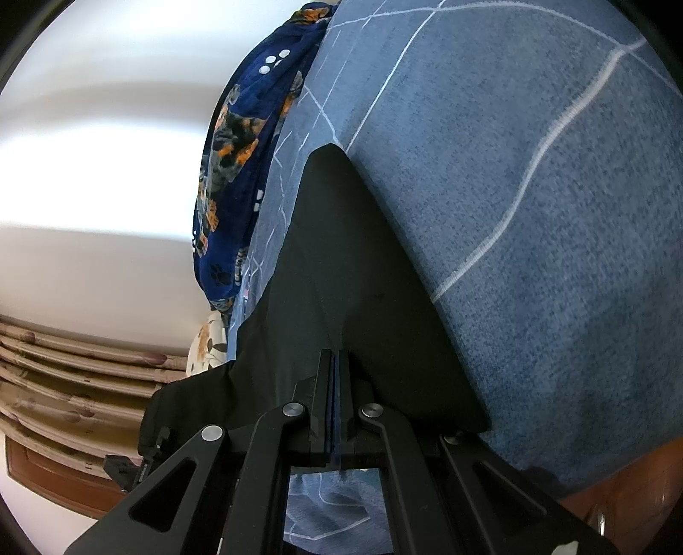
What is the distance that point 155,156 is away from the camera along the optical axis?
498 millimetres

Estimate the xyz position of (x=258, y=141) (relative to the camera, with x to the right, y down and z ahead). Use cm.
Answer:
(-14.7, -26.4, 39.8)

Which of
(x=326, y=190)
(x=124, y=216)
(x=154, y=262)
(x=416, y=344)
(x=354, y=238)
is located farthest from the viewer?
(x=154, y=262)

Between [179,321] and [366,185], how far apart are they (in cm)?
117.1

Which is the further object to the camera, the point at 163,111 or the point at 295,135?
the point at 163,111

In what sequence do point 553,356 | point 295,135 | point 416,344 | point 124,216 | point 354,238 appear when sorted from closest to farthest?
point 553,356
point 416,344
point 354,238
point 295,135
point 124,216

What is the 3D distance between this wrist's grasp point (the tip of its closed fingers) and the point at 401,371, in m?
0.05

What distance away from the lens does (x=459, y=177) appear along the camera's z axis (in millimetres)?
76

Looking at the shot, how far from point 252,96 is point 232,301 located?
0.57 m

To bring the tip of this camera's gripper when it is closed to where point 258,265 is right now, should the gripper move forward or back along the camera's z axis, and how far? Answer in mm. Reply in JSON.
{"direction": "forward", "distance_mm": 269}

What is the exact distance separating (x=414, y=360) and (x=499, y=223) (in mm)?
50

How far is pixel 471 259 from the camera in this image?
0.235 ft

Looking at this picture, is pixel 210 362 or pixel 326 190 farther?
pixel 210 362

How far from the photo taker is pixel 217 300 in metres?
0.69

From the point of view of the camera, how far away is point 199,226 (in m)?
0.62

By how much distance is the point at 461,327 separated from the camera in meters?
0.07

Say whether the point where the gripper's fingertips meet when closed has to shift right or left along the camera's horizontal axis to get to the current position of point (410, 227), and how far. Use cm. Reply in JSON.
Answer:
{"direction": "right", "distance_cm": 2.6}

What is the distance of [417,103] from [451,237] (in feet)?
0.23

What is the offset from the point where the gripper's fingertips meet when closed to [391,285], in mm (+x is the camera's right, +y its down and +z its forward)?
(17, -38, -34)

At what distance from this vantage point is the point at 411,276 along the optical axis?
0.09 m

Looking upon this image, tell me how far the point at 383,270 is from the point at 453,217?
33 mm

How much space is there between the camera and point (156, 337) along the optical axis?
3.505 feet

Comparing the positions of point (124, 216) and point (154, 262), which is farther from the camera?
point (154, 262)

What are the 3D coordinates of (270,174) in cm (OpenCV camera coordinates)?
(-12.1, -19.9, 41.2)

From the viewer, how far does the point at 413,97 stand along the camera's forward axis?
98 mm

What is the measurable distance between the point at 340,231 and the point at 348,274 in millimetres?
23

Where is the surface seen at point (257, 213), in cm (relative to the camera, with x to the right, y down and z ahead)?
(-16.8, -15.3, 49.6)
